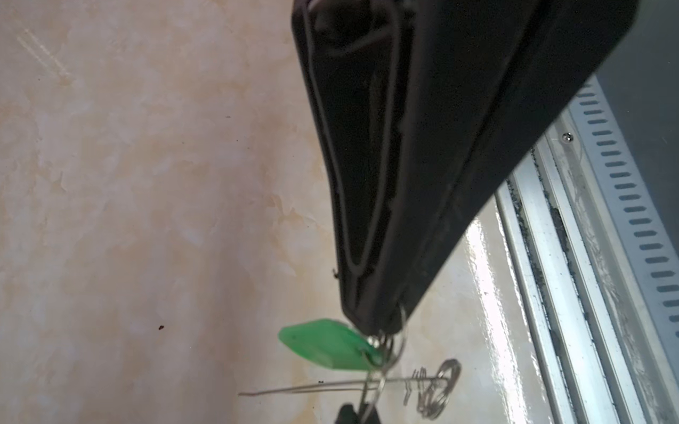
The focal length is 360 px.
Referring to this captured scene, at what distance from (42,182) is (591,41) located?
1.556ft

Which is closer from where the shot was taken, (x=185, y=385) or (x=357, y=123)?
(x=357, y=123)

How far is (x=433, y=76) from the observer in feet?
0.185

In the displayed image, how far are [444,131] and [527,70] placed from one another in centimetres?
1.7

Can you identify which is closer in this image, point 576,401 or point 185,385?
point 576,401

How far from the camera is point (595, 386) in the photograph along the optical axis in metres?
0.253

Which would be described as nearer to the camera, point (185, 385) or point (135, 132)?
point (185, 385)

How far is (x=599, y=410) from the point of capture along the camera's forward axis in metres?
0.248

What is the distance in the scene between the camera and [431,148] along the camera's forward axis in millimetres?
62

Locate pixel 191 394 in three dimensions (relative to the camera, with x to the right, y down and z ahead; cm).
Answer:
(-11.5, 13.4, 28.2)

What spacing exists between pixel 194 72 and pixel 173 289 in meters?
0.242

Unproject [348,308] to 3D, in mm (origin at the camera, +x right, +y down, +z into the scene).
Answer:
(2, 23, 92)

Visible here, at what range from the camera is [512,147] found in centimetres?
6.8

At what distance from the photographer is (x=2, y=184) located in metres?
0.388

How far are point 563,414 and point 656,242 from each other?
0.523 feet

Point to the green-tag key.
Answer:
(328,345)

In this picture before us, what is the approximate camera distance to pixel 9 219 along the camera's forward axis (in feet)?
1.210

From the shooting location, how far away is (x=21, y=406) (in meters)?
0.293
